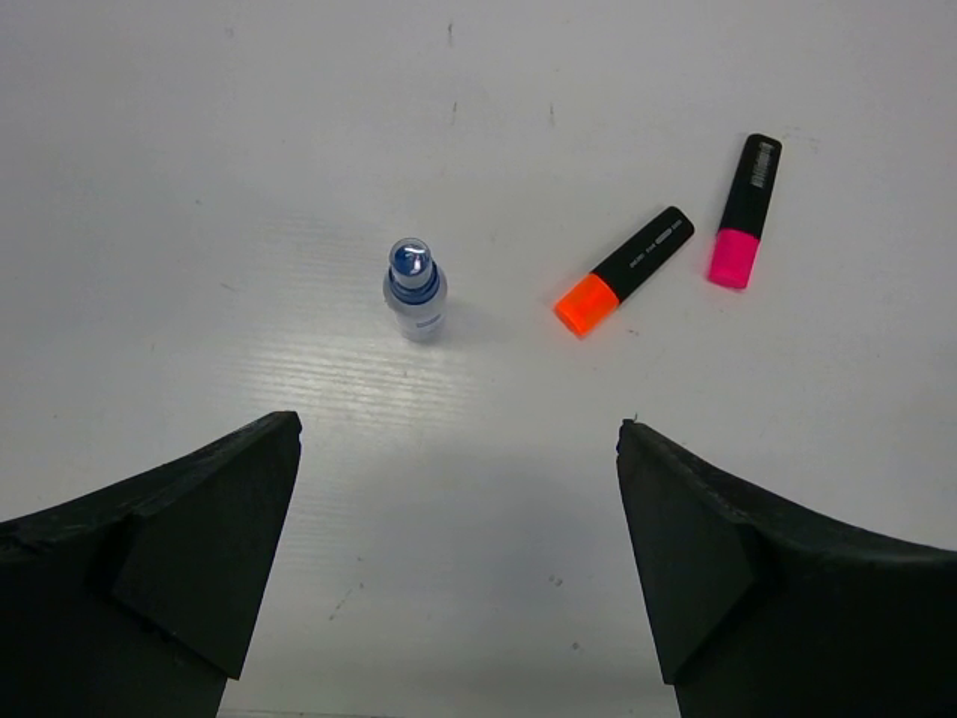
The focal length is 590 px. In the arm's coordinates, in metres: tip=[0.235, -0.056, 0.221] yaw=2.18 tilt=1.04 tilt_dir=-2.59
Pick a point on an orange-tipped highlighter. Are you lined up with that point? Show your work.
Orange-tipped highlighter: pixel (633, 262)
Going straight down, the gripper lands at: (433, 444)
Error right in the image ≈ 0.120 m
Error up in the image ≈ 0.113 m
Image right, in the arm's axes = (cos(yaw), sin(yaw)) = (cos(2.18), sin(2.18)) = (-0.572, 0.820)
Image up, in the arm's axes = (-sin(yaw), cos(yaw)) = (-0.820, -0.572)
Move = error right × image right + error up × image up = 0.120 × (-0.572, 0.820) + 0.113 × (-0.820, -0.572) = (-0.161, 0.034) m
Target = tip + move = (0.235, -0.056) + (-0.161, 0.034) = (0.074, -0.022) m
Length of the move = √((-0.161)² + 0.034²) = 0.165 m
Lined up (within 0.02 m)? 0.165 ≥ 0.02, so no
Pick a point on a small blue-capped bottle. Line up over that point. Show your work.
Small blue-capped bottle: pixel (413, 287)
Going straight down, the gripper lands at: (433, 444)
Error right in the image ≈ -0.013 m
Error up in the image ≈ 0.064 m
Image right, in the arm's axes = (cos(yaw), sin(yaw)) = (cos(2.18), sin(2.18)) = (-0.572, 0.820)
Image up, in the arm's axes = (-sin(yaw), cos(yaw)) = (-0.820, -0.572)
Move = error right × image right + error up × image up = -0.013 × (-0.572, 0.820) + 0.064 × (-0.820, -0.572) = (-0.045, -0.047) m
Target = tip + move = (0.235, -0.056) + (-0.045, -0.047) = (0.190, -0.103) m
Length of the move = √((-0.045)² + (-0.047)²) = 0.065 m
Already lined up (within 0.02 m)? 0.065 ≥ 0.02, so no
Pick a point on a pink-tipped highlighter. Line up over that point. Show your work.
Pink-tipped highlighter: pixel (749, 201)
Going straight down, the gripper lands at: (433, 444)
Error right in the image ≈ 0.198 m
Error up in the image ≈ 0.156 m
Image right, in the arm's axes = (cos(yaw), sin(yaw)) = (cos(2.18), sin(2.18)) = (-0.572, 0.820)
Image up, in the arm's axes = (-sin(yaw), cos(yaw)) = (-0.820, -0.572)
Move = error right × image right + error up × image up = 0.198 × (-0.572, 0.820) + 0.156 × (-0.820, -0.572) = (-0.241, 0.073) m
Target = tip + move = (0.235, -0.056) + (-0.241, 0.073) = (-0.006, 0.017) m
Length of the move = √((-0.241)² + 0.073²) = 0.252 m
Already lined up (within 0.02 m)? 0.252 ≥ 0.02, so no
